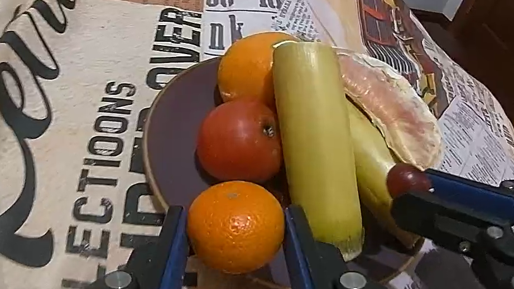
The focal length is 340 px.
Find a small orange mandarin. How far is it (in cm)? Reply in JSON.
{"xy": [235, 226], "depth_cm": 10.4}
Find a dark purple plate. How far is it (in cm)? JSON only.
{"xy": [175, 118], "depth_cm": 21.1}
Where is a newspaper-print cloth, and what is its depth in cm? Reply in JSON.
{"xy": [25, 104], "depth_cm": 20.6}
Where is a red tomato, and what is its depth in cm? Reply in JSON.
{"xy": [240, 140], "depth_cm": 17.4}
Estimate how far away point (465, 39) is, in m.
1.785
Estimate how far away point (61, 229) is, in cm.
16.1
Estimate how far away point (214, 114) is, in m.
0.182
